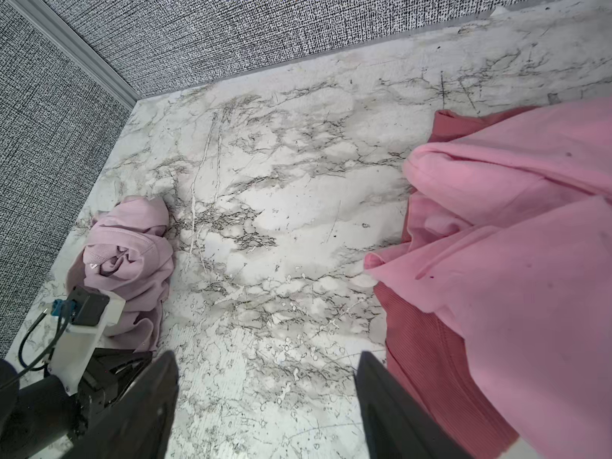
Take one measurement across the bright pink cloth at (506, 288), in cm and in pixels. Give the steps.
True size ≈ 20.7 cm
Opposite edges: (506, 120), (506, 419)
Apparent size = 419 − 120 = 299 px
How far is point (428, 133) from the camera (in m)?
0.30
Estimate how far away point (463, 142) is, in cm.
22.1
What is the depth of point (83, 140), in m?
0.67
